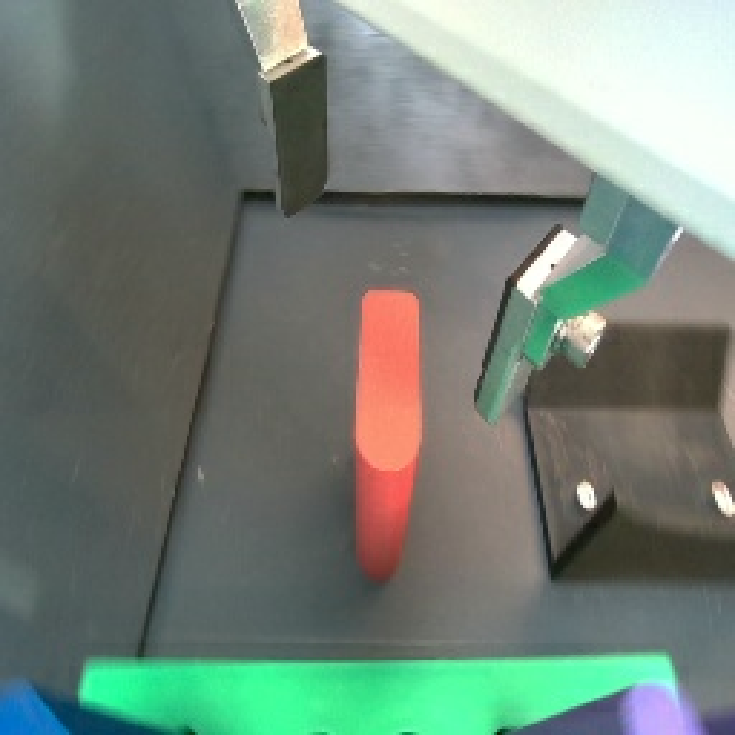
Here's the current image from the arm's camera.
> Pixel <501, 142>: less than 22 cm from camera?
A) No B) Yes
A
> How much farther into the scene does pixel <446, 84> lie than pixel <122, 61>?
A) 1.4 cm B) 2.6 cm C) 4.6 cm
C
> Farther one, pixel <624, 368> or pixel <501, 216>?
A) pixel <501, 216> B) pixel <624, 368>
A
> If you stretched a string from pixel <624, 368> straight to pixel <259, 443>, how long would it be?
A) 12.0 cm B) 6.5 cm C) 22.3 cm D) 3.5 cm
C
> I'd like to know the distance between pixel <501, 216> and pixel <501, 142>.
A) 0.5 cm B) 4.3 cm C) 1.0 cm D) 2.1 cm
B
> From this vantage point, how far off is pixel <150, 101>?
A) 6.6 cm B) 14.3 cm C) 67.4 cm D) 31.1 cm
D
> What depth would a depth sensor at the camera report for pixel <259, 443>?
A) 76.5 cm B) 27.3 cm C) 45.7 cm D) 128.1 cm
B
